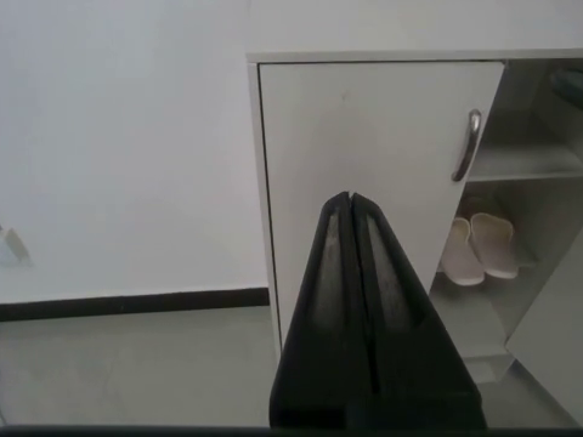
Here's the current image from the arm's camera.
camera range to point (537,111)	67.3 centimeters
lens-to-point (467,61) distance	36.2 centimeters
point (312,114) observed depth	38.3 centimeters
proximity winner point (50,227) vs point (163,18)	point (163,18)
